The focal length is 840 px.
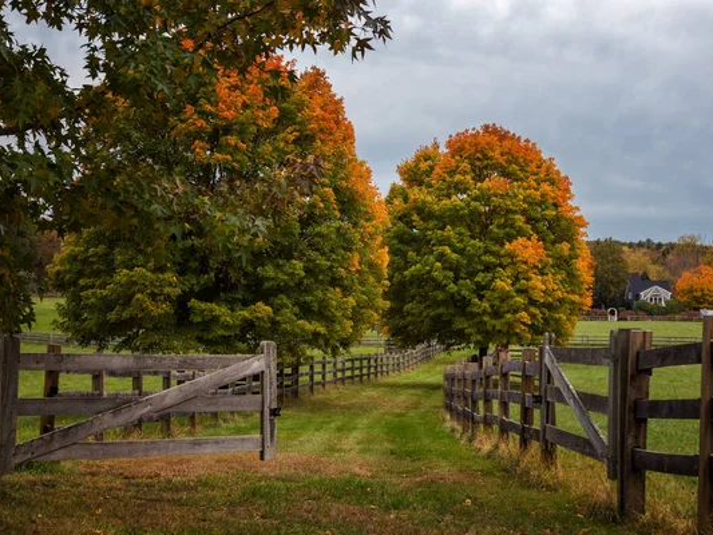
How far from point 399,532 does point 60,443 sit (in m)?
4.31

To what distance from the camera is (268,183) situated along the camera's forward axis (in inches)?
334

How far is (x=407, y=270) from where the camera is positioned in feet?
122

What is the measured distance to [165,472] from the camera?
1082cm

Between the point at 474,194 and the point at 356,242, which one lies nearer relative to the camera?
the point at 356,242

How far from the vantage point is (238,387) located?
21.9 m

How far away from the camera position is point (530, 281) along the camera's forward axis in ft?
117

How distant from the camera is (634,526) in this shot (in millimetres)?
7289

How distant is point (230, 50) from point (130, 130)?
15048 mm

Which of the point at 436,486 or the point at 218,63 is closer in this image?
the point at 218,63

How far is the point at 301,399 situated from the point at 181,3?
24.1 meters

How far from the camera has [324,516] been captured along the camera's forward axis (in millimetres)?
7816

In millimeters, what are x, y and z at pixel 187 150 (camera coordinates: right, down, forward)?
(-4404, -3060, 22061)

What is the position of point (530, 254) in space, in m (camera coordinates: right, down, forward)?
(7.39, -0.54, 35.58)

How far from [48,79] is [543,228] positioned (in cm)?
3288

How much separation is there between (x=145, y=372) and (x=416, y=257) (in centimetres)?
2440

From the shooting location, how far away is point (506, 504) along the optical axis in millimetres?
8775

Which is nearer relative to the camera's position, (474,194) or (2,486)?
(2,486)

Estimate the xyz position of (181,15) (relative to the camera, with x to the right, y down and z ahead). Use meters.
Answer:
(-1.63, -2.35, 7.88)

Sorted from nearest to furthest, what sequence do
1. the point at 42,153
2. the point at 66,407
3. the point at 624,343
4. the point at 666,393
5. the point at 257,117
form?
the point at 42,153 < the point at 624,343 < the point at 66,407 < the point at 257,117 < the point at 666,393

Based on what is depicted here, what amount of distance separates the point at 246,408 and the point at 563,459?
506 cm

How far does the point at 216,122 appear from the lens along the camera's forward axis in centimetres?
2187

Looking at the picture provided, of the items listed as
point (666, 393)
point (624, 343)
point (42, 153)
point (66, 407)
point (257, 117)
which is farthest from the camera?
point (666, 393)
